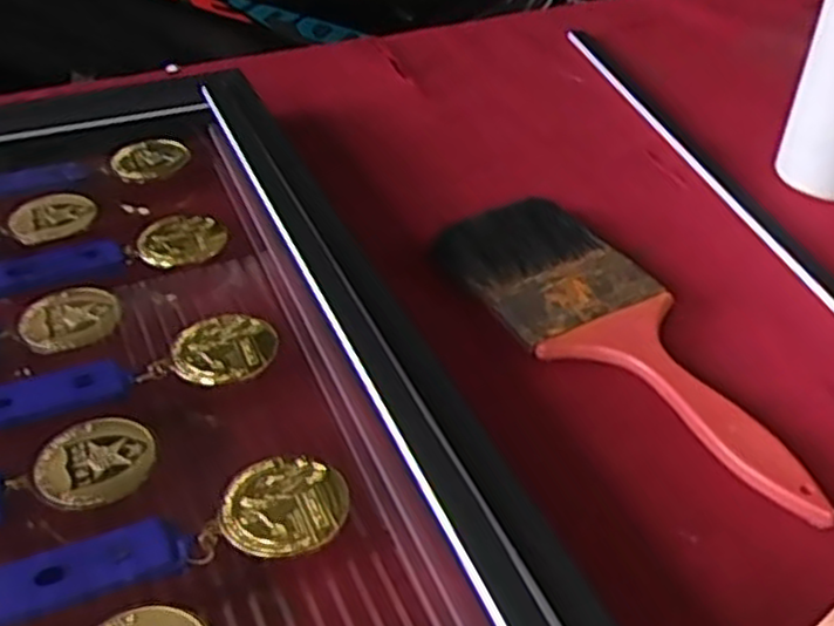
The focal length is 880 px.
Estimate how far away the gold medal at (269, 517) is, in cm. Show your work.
Endpoints: (201, 529), (348, 516)
Actual size ≈ 5.7 cm
Size in the image = √((348 - 201)² + (529 - 516)²) = 148 px
Depth = focal length × actual size / size in the image = 880 × 5.7 / 148 = 33.9 cm
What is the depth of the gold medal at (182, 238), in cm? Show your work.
Endpoints: (136, 248), (228, 232)
Actual size ≈ 5.2 cm
Size in the image = √((228 - 136)² + (248 - 232)²) = 93 px
Depth = focal length × actual size / size in the image = 880 × 5.2 / 93 = 49.2 cm
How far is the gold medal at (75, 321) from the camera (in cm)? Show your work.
Endpoints: (17, 335), (121, 305)
Actual size ≈ 5.3 cm
Size in the image = √((121 - 17)² + (335 - 305)²) = 108 px
Depth = focal length × actual size / size in the image = 880 × 5.3 / 108 = 43.2 cm
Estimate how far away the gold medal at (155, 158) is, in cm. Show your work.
Endpoints: (111, 168), (190, 151)
Actual size ≈ 5.2 cm
Size in the image = √((190 - 111)² + (168 - 151)²) = 81 px
Depth = focal length × actual size / size in the image = 880 × 5.2 / 81 = 56.5 cm
